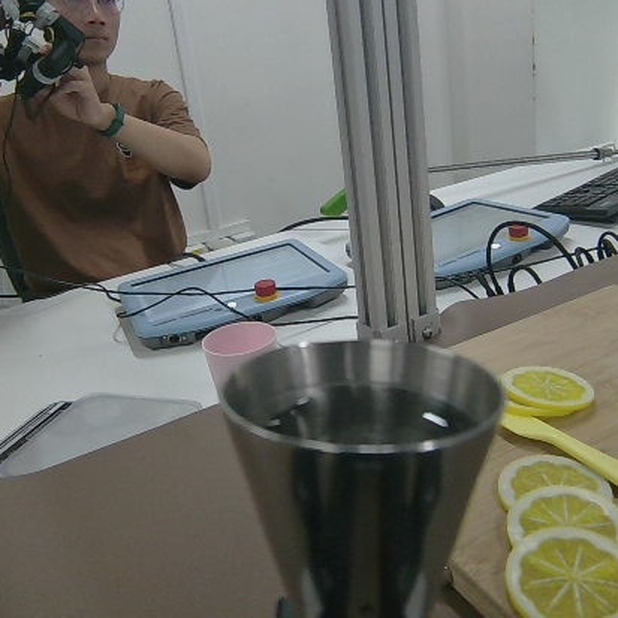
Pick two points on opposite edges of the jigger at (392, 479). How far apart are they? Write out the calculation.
Real size: about 3.4 cm
Endpoints: (249, 479), (475, 479)
Size in the image = 475 - 249 = 226 px
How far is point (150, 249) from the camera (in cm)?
152.4
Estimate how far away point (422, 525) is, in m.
0.104
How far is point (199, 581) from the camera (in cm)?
36.6
